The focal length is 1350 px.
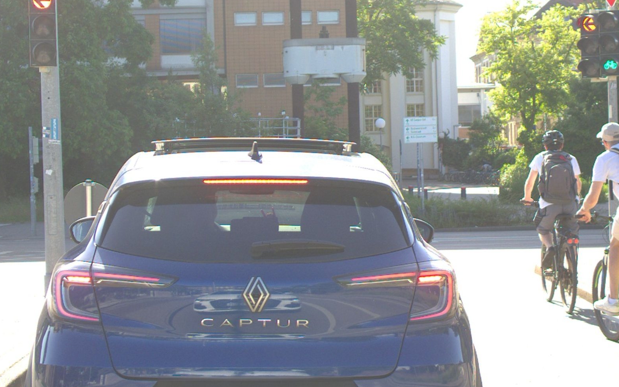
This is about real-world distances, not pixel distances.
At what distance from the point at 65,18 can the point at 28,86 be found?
185 inches

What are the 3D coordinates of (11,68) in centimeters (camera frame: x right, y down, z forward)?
(-1159, -481, 5238)

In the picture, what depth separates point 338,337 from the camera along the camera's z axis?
492 centimetres

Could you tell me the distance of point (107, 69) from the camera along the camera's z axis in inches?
2116

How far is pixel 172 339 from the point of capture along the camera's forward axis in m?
4.87

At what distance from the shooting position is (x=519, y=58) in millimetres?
76013

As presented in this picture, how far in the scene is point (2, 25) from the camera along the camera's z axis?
167ft

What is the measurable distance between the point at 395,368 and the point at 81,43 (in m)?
49.5

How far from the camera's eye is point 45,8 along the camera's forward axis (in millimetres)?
53448

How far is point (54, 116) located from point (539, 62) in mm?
32353

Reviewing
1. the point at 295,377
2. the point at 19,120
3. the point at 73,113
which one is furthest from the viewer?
the point at 73,113

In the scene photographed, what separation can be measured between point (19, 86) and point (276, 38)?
3015 cm

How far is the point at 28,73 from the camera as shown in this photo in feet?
173

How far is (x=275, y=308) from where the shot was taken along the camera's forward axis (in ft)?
15.8

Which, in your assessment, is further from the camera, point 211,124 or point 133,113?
point 133,113

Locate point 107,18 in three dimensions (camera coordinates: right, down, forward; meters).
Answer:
(-8.15, -6.99, 54.28)

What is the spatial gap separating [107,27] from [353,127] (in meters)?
17.6

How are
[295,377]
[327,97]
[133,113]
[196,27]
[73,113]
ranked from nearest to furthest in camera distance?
[295,377] < [133,113] < [73,113] < [327,97] < [196,27]

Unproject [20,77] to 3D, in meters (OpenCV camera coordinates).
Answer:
(-11.29, -4.50, 52.66)

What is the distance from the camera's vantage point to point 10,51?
52.9m

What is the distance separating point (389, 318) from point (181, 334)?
2.48 feet

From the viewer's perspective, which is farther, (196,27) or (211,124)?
(196,27)

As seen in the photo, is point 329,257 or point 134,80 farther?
point 134,80
